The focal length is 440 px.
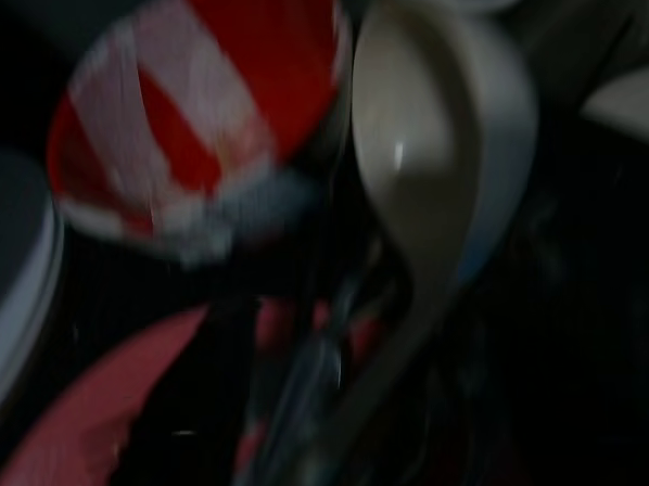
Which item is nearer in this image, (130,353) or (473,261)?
(473,261)

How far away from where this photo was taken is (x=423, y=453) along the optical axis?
0.379 feet

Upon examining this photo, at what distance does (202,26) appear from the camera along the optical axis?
21.0cm

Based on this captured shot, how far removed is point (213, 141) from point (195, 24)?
0.056 m

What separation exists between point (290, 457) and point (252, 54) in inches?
7.10

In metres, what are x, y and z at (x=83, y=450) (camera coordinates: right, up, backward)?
(-0.089, -0.077, -0.163)

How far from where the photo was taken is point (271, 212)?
148 millimetres

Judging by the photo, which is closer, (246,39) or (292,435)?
(292,435)

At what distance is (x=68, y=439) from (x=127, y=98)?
5.86 inches

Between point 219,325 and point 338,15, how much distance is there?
12.2 cm

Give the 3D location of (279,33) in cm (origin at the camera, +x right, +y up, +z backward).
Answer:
(-2.0, 9.5, -19.8)

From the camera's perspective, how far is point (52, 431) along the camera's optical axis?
168 mm

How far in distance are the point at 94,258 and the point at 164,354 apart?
8.7cm

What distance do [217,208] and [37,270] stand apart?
141mm

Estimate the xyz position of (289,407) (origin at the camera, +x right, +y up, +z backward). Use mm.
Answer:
(-9, -44, -118)

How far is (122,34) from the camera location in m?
0.198

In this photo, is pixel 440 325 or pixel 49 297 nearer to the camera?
pixel 440 325

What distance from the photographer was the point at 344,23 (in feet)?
0.514

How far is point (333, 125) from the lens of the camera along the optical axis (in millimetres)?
147

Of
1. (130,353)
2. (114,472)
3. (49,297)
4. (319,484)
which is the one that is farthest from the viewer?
(49,297)

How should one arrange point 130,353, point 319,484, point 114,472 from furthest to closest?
point 130,353 > point 319,484 > point 114,472

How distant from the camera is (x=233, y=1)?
197 millimetres

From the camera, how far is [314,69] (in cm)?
20.3
